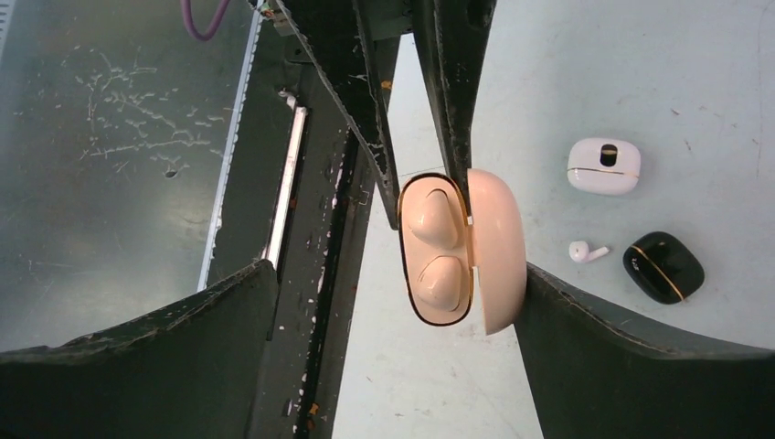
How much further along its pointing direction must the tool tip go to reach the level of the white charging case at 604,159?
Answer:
0.15 meters
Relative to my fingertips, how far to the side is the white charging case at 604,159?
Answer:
Right by 0.17 meters
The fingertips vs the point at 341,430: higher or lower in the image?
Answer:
Higher
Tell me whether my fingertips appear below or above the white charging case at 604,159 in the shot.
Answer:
Below
